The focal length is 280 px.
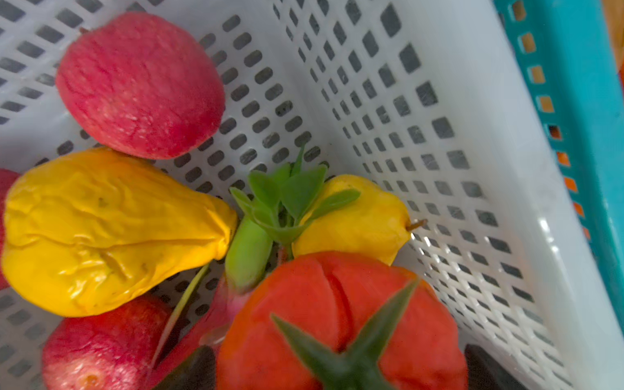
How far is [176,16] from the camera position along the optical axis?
0.146 meters

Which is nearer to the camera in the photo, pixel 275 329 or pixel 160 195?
pixel 275 329

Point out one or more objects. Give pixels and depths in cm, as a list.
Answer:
- red-orange tomato (302, 308): 7.2 cm
- yellow pear (104, 230): 11.2 cm

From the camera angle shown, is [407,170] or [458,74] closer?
[458,74]

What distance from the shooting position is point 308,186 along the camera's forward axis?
13.4 cm

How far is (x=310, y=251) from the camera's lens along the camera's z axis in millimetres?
122

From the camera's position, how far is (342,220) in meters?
0.116

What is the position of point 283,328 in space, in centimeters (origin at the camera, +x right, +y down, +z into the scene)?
(-0.7, 3.2, 7.0)

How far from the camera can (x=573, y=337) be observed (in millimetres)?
79

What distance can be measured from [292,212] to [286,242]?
0.013 m

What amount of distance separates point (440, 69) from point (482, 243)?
0.197 ft

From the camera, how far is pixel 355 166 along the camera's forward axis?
0.157 metres

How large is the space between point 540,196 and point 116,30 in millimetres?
145

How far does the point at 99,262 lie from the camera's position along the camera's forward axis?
111 millimetres

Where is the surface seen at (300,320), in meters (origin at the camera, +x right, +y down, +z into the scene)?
(-0.002, 0.030, 0.070)

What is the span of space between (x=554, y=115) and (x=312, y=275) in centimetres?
7.7

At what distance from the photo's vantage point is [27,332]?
165mm
